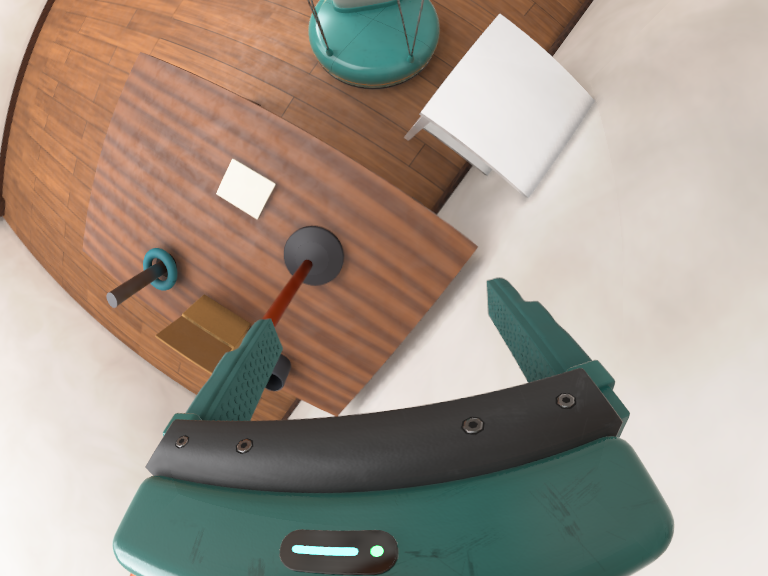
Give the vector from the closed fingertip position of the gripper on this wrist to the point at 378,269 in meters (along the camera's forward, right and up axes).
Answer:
(0.519, -0.009, 0.055)

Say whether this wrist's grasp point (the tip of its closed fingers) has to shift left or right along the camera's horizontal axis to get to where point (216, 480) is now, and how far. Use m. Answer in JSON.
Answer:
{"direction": "left", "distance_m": 0.033}

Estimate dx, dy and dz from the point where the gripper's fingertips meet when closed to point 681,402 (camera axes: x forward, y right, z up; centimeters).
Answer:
(2.0, 27.9, -9.2)

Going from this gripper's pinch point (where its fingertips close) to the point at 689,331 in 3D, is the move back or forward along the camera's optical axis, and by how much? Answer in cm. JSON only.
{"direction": "forward", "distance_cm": 4.3}

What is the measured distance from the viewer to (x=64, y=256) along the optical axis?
4.680ft

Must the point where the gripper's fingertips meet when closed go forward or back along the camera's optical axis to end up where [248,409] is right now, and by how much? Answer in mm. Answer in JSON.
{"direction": "back", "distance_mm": 41}

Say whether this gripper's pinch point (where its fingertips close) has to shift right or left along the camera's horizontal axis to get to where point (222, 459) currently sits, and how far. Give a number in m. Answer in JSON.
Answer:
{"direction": "left", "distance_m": 0.034}

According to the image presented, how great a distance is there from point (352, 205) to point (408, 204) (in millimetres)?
116

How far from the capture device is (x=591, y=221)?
0.416 meters

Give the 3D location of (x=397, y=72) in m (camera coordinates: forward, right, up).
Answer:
(0.983, 0.053, 0.840)

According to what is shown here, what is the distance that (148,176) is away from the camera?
0.566 metres

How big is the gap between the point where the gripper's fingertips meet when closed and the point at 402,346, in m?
0.729

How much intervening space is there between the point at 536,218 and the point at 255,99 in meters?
1.316

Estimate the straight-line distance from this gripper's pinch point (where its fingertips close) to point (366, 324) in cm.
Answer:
58.0

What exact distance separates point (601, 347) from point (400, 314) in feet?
1.552

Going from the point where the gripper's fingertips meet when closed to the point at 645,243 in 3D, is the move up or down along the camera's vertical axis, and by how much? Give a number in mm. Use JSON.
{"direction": "up", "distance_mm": 73}

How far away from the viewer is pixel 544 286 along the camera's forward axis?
45.8 cm

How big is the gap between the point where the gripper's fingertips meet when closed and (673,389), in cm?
29.5

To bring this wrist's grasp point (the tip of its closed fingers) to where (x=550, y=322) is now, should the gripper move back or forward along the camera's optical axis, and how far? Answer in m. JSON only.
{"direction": "back", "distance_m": 0.053}

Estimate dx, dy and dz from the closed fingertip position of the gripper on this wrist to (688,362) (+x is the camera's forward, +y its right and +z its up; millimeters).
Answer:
(31, 297, -57)
